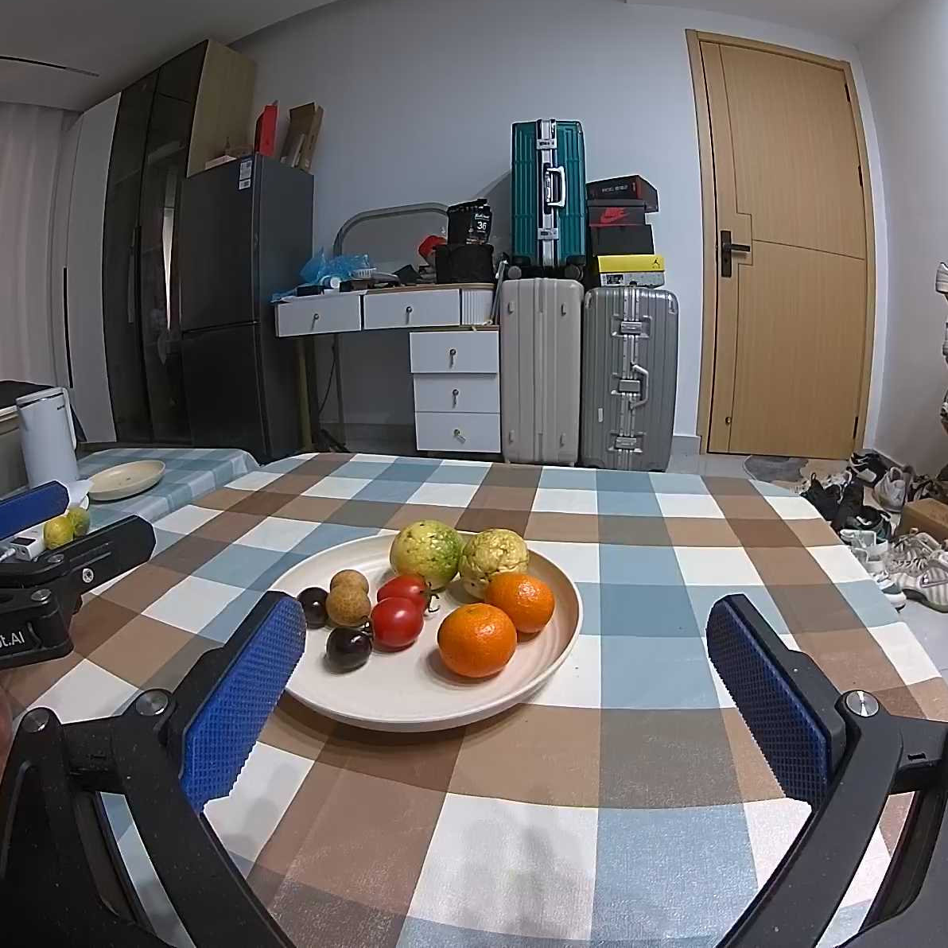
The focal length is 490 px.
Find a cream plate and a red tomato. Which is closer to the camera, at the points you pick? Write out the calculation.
Cream plate: at (402, 691), depth ≈ 23.9 cm
Red tomato: at (397, 619), depth ≈ 27.1 cm
Compare the depths: 23.9 < 27.1
Answer: cream plate
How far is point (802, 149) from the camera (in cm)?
203.9
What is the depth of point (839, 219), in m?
2.13
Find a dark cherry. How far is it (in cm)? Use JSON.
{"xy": [348, 648], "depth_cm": 25.0}
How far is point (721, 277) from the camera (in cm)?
236.9
